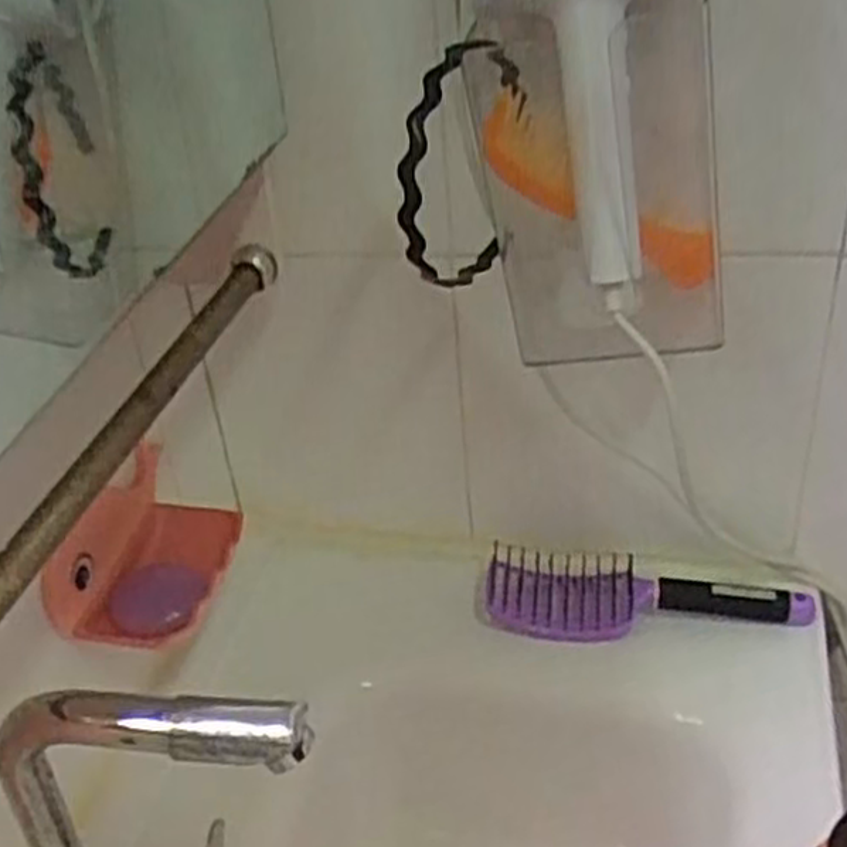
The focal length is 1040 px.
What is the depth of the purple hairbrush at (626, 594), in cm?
80.3
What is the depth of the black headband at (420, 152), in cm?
57.0
